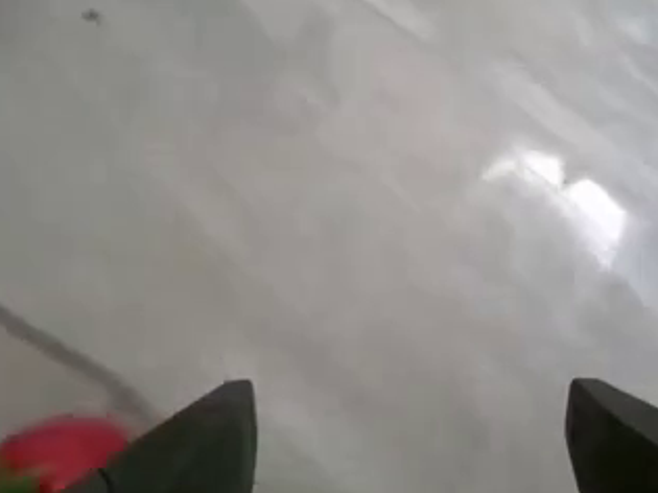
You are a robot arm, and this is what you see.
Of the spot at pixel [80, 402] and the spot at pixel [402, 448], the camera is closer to the spot at pixel [402, 448].
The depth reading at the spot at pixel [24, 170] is 13.7 in.
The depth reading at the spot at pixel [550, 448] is 9.7 in.
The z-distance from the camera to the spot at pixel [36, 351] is 12.9 in.
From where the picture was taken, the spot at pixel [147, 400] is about 12.0 in away.
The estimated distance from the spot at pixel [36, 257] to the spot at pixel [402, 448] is 7.9 in.
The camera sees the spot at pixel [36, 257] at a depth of 13.2 in.
